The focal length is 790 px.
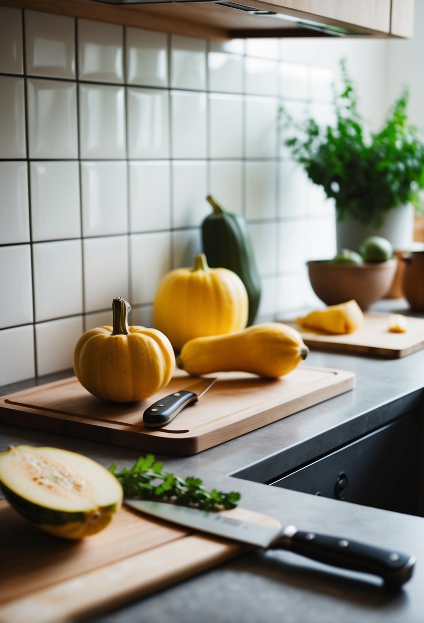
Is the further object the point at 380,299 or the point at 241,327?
the point at 380,299

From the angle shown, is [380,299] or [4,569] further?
[380,299]

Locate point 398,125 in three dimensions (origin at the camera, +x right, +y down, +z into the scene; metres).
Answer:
(0.48, -0.47, 2.02)

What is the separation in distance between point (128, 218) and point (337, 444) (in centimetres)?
65

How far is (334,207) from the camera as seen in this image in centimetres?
217

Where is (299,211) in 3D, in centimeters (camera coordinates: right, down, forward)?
(23, -26, 208)

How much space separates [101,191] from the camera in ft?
4.83

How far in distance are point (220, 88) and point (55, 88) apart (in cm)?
50

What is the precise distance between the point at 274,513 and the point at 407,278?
4.09 feet

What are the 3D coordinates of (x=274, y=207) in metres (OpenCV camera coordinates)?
(0.16, -0.26, 1.98)

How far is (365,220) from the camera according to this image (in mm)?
1985

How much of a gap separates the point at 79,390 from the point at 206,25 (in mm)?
838

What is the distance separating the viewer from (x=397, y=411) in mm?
1282

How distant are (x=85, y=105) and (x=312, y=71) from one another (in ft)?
2.81

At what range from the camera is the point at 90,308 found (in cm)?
148

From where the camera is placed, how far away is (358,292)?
184 cm

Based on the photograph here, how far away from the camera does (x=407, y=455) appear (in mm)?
1396

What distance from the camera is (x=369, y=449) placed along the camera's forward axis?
124 cm

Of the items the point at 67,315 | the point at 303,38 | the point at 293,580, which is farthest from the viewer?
the point at 303,38

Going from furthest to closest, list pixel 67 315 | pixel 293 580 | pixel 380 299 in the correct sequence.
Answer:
pixel 380 299 → pixel 67 315 → pixel 293 580

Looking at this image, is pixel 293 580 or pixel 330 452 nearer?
pixel 293 580

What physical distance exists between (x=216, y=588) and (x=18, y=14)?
0.98m

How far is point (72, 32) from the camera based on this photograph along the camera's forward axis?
4.51ft
